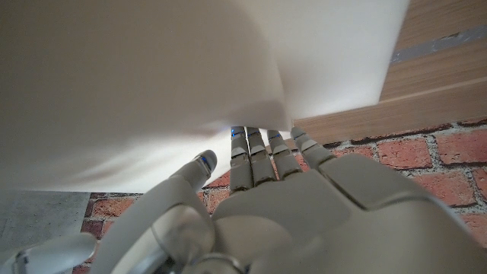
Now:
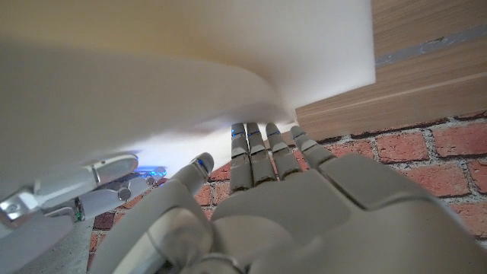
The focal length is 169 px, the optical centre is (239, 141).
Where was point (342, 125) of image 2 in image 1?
[342, 130]
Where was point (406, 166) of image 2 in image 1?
[409, 174]
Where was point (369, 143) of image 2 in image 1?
[370, 149]
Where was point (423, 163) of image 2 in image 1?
[426, 170]
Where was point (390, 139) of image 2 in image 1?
[392, 145]
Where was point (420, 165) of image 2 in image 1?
[423, 173]
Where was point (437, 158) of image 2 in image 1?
[440, 166]
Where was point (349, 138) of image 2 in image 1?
[349, 144]
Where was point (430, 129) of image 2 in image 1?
[433, 135]
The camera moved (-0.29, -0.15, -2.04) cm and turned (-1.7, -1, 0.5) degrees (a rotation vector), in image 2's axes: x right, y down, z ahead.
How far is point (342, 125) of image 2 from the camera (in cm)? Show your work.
Match in image 1: (342, 130)
Lens distortion: small
Corrected for the turn = (342, 130) rotated by (1.7, 1, -0.5) degrees = (346, 124)
Disparity in x = 346 - 342 = 4 px, too small to triangulate
Estimated depth ≈ 35.5 cm
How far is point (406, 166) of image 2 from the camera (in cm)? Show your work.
Match in image 1: (409, 174)
Lens distortion: small
Corrected for the turn = (409, 174) rotated by (1.7, 1, -0.5) degrees = (414, 168)
Disparity in x = 414 - 406 = 8 px, too small to triangulate
Estimated depth ≈ 36.9 cm
